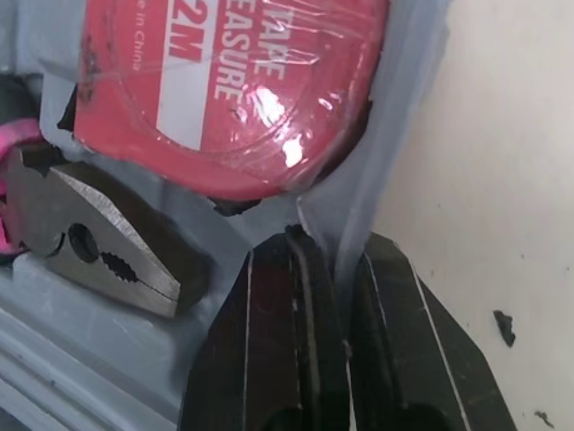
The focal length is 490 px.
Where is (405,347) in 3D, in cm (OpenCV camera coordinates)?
(1.5, 1.7, 6.5)

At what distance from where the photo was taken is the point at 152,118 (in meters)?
0.085

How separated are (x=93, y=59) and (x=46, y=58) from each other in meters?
0.035

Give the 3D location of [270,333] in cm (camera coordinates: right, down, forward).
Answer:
(-0.2, 1.5, 6.5)

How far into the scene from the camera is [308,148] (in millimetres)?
76

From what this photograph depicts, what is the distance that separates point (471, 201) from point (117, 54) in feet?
0.269

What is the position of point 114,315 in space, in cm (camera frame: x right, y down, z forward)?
(-4.1, 2.3, 11.7)

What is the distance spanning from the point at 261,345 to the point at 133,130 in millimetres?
46

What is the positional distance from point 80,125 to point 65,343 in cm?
6.2

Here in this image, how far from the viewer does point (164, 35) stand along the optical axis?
0.082 metres

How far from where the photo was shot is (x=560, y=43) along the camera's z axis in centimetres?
9.8

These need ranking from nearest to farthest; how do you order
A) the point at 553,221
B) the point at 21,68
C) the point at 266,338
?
the point at 266,338 → the point at 553,221 → the point at 21,68

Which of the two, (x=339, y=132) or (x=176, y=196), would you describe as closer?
(x=339, y=132)

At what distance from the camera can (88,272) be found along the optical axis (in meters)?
0.116

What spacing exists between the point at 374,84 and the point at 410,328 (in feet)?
0.117

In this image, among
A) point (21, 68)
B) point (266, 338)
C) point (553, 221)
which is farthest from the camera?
point (21, 68)

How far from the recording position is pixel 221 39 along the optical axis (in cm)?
8.0

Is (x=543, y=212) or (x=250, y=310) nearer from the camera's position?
(x=250, y=310)

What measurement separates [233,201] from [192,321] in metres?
0.033

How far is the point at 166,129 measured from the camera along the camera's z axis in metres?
0.085

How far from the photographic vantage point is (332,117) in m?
0.078

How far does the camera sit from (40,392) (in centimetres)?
12.5

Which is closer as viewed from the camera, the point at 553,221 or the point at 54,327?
the point at 553,221
